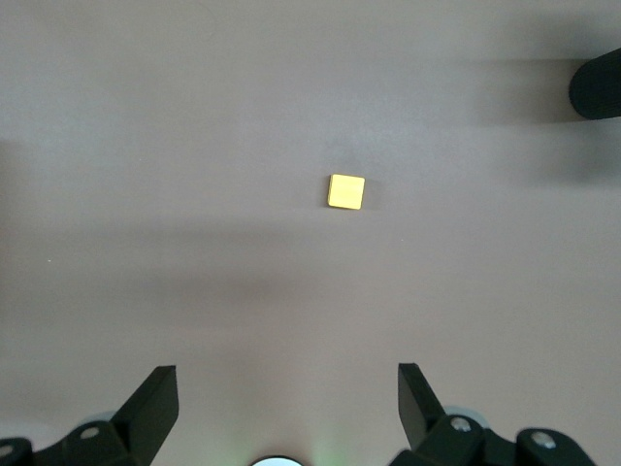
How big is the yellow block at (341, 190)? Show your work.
Actual span ~ 5.3 cm
Opposite edges: (329, 189), (362, 194)
Span in pixels = sqrt((362 - 329)**2 + (194 - 189)**2) = 33 px
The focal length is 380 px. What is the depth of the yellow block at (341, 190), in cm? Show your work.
Depth = focal length * actual span / span in pixels = 380 * 5.3 / 33 = 61.0 cm
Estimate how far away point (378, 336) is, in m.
0.675
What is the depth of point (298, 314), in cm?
66.8
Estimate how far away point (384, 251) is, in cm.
64.9
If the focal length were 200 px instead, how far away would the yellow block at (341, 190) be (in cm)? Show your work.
Depth = focal length * actual span / span in pixels = 200 * 5.3 / 33 = 32.1 cm
